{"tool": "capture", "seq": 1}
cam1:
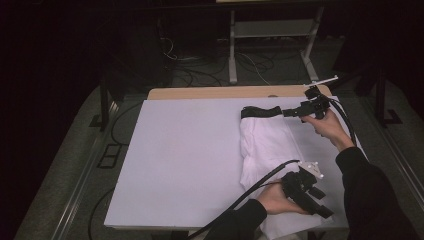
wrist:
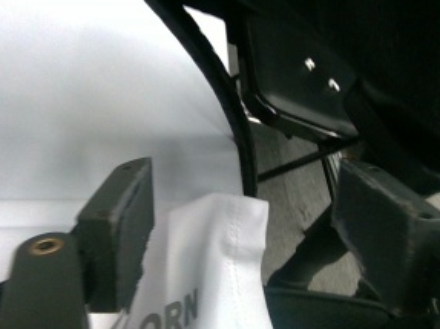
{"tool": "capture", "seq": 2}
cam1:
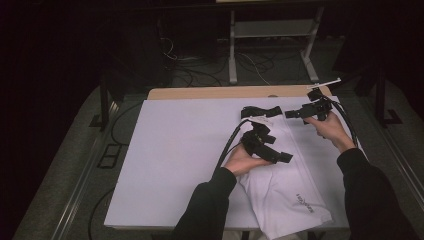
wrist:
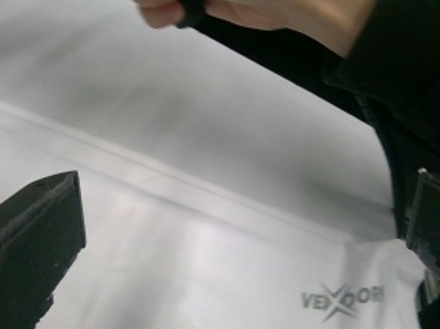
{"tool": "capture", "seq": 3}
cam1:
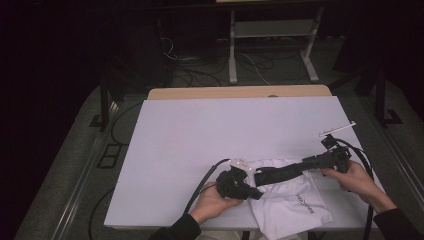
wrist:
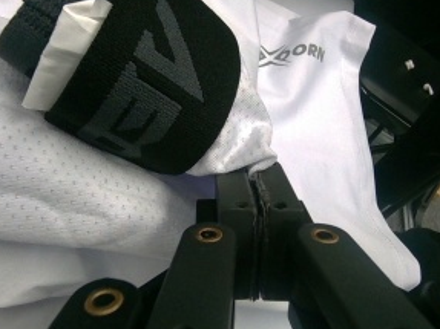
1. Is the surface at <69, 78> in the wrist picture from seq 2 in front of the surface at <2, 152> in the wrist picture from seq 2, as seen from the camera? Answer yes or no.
No
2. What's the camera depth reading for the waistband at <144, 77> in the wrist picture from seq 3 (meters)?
0.077m
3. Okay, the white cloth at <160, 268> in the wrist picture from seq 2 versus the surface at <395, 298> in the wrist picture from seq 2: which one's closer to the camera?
The white cloth at <160, 268> in the wrist picture from seq 2
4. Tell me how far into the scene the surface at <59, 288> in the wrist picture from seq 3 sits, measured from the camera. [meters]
0.103m
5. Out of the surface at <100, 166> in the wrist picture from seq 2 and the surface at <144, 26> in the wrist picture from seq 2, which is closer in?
The surface at <100, 166> in the wrist picture from seq 2
